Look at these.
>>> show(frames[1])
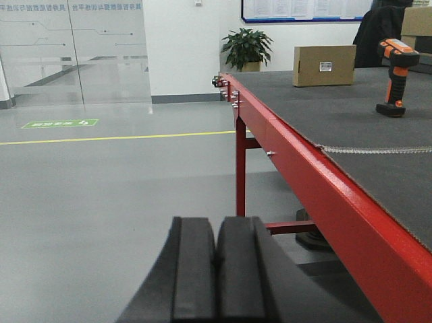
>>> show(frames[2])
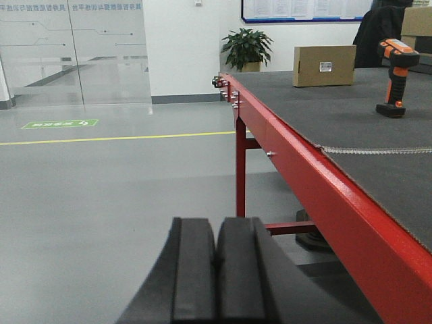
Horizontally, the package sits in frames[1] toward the right.
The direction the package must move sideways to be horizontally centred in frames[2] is left.
